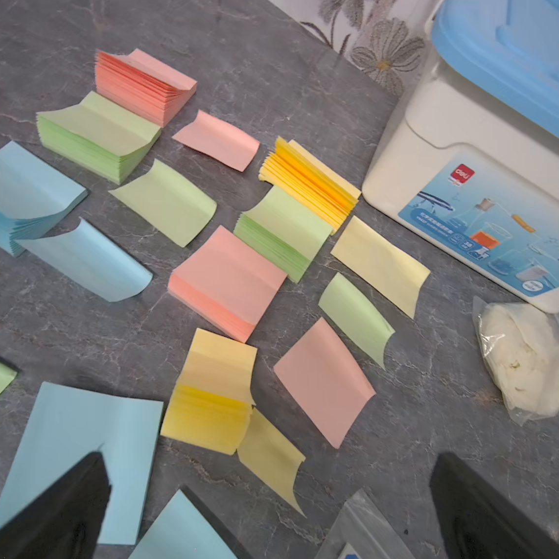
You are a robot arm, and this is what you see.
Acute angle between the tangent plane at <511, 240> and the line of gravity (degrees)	6
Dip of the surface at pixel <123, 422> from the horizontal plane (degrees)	8
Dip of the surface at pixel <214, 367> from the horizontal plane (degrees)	21
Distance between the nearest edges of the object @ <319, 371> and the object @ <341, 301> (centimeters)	1
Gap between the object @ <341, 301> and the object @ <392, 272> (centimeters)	2
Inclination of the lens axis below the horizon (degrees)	56
